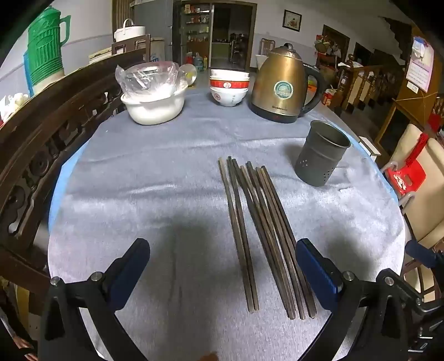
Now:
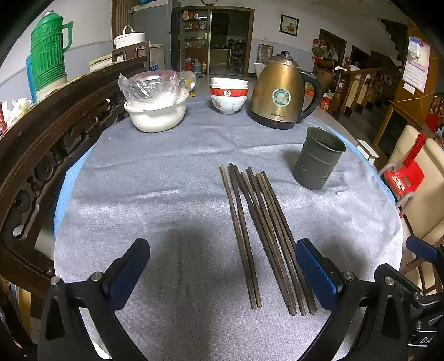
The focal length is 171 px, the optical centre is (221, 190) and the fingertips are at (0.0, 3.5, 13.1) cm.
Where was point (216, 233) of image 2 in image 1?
[213, 231]
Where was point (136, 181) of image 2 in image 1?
[131, 175]
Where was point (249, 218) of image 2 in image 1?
[248, 215]
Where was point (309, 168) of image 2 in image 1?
[312, 163]
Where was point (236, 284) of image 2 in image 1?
[232, 285]
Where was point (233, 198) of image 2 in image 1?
[231, 193]
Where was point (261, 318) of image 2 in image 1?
[258, 321]
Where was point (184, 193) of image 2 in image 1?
[179, 188]
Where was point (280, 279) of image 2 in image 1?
[279, 280]
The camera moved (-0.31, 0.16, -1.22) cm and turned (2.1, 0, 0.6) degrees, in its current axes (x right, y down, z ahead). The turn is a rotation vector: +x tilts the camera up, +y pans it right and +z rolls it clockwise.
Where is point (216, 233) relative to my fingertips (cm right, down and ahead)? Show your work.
In image 1: (213, 231)
Lens distortion: small
With the camera's turn undone = (213, 231) rotated by (-2.1, 0, -0.6) degrees = (213, 238)
Disparity in y = 238 - 233 = 5 px, too small to triangulate
Depth ≈ 20.2 cm
Right of the camera = (x - centre x) · depth / focal length = (216 - 221) · 20.2 / 171 = -0.6 cm
Down from the camera = (y - centre y) · depth / focal length = (233 - 190) · 20.2 / 171 = 5.1 cm
From the fingertips = (right, down, depth) - fingertips = (-0.6, 5.1, 20.2) - (0.0, 3.5, 13.1) = (-0.6, 1.6, 7.1) cm
Between the fingers? no
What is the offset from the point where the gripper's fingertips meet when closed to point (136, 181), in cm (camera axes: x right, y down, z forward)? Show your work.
In image 1: (131, 175)
Lens distortion: too large to triangulate
Depth ≈ 24.9 cm
Right of the camera ≈ -13.6 cm
Down from the camera ≈ -1.5 cm
From the fingertips = (right, down, depth) - fingertips = (-13.6, -1.5, 24.9) - (0.0, 3.5, 13.1) = (-13.6, -5.0, 11.8) cm
Between the fingers? no
